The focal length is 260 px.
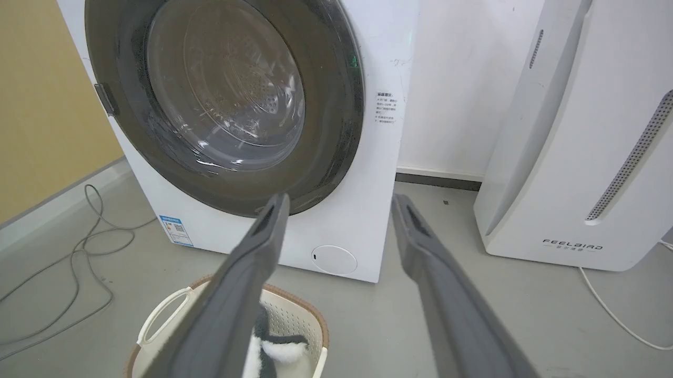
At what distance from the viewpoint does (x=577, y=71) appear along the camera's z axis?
429 millimetres

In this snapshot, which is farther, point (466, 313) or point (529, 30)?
point (529, 30)

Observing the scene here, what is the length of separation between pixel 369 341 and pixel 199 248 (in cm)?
54.9

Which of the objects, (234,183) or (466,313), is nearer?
(466,313)

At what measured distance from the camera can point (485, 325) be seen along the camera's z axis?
0.060 m

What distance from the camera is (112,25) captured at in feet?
1.283

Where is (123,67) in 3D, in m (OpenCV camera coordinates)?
(-0.371, -0.207, 0.434)

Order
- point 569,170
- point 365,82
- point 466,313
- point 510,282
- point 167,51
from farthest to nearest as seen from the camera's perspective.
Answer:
point 510,282 → point 569,170 → point 167,51 → point 365,82 → point 466,313

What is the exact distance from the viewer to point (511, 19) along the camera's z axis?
0.678 metres

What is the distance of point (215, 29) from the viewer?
0.407m

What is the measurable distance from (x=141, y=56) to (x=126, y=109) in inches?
4.05

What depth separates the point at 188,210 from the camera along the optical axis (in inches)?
25.17

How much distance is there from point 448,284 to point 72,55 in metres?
1.325

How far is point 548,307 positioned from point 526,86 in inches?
21.11

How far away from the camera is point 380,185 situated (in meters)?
0.471

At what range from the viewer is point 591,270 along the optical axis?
2.251 feet

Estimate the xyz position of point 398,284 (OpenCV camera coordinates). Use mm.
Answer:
(163, 257, 674)

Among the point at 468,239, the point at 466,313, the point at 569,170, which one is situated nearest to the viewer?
the point at 466,313

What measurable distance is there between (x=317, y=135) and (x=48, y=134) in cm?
105.2

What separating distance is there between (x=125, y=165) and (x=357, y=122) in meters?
1.248

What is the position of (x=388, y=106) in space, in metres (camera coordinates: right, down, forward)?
(0.078, -0.120, 0.386)

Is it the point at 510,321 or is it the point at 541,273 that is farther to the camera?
the point at 541,273

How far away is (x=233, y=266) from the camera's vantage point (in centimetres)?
7.6
